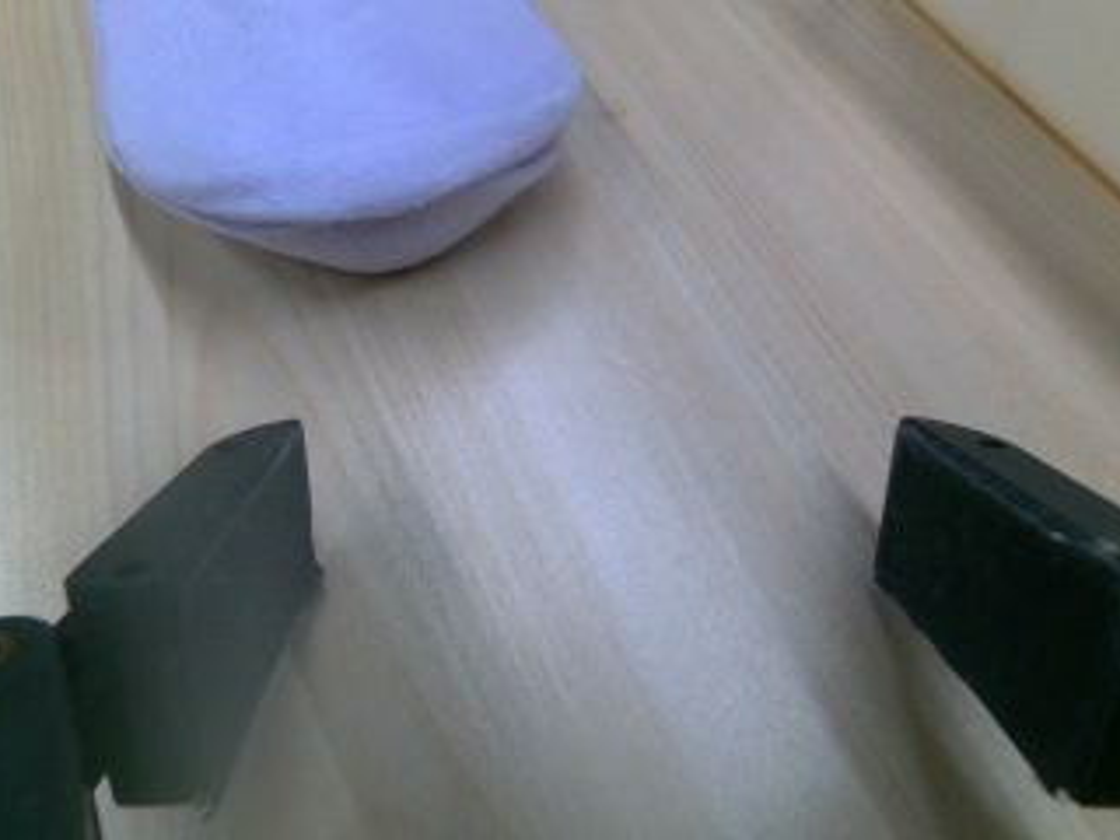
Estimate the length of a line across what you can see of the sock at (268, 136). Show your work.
Physical size ≈ 7.5 cm
Edges: (106, 136), (561, 136)
Size in the image = 561 - 106 = 455 px
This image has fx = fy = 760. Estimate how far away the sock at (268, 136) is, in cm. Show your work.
Distance from the camera = focal length · physical size / size in the image = 760 · 7.5 / 455 = 12.5 cm
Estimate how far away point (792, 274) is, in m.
0.13
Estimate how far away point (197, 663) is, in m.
0.06
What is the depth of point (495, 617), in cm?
10.1
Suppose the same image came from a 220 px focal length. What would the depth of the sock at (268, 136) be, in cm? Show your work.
Distance from the camera = focal length · physical size / size in the image = 220 · 7.5 / 455 = 3.6 cm
